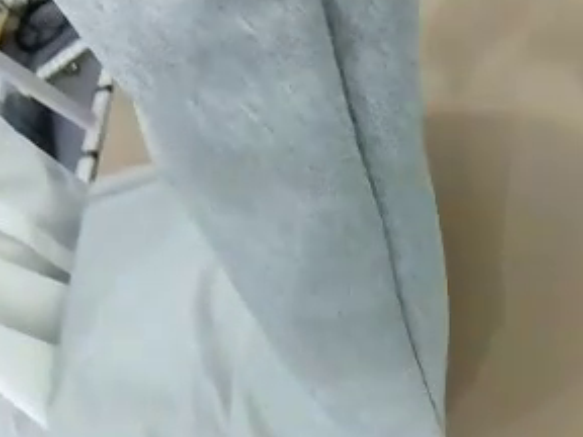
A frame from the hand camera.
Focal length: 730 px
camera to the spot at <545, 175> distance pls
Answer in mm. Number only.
456
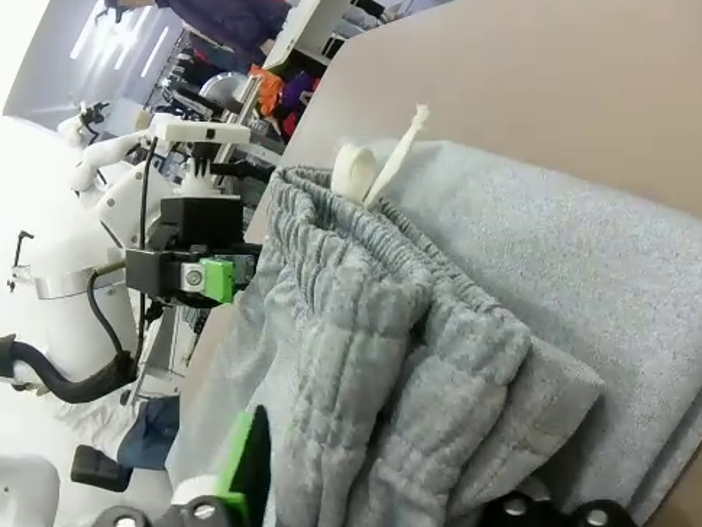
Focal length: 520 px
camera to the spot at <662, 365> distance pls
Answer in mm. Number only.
117
